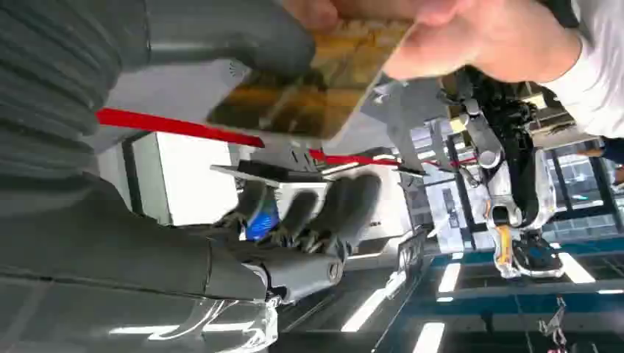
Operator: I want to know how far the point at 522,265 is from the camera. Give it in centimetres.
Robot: 160.5 cm
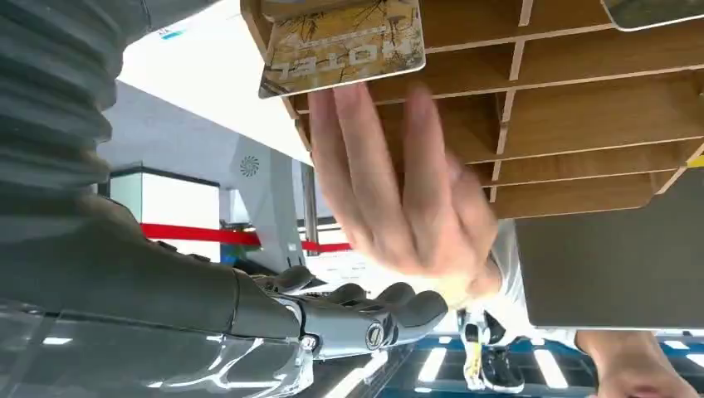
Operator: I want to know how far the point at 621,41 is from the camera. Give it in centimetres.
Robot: 15.4 cm
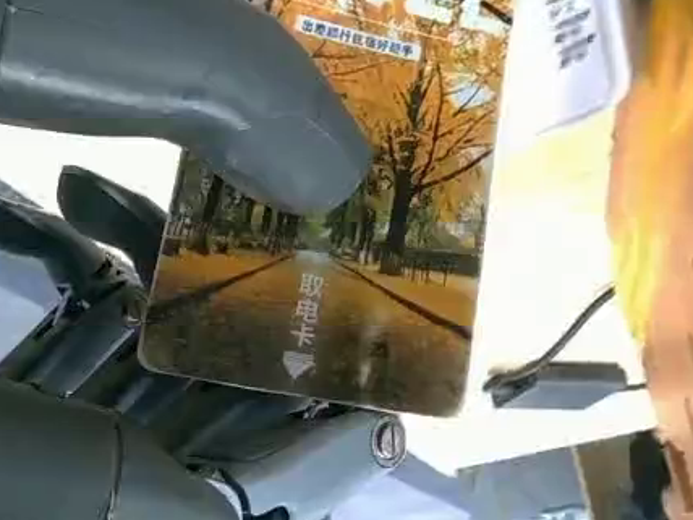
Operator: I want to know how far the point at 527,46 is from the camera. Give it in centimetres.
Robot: 16.5 cm
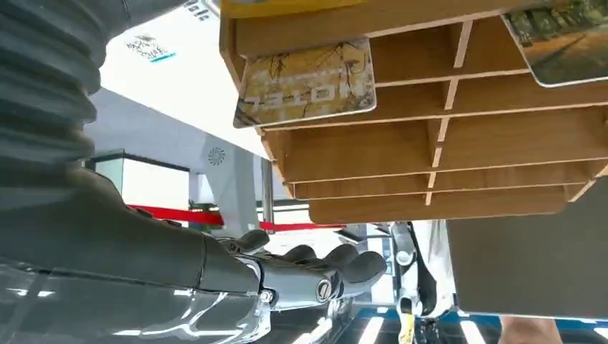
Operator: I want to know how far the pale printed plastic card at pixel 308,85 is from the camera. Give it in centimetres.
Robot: 12.6 cm
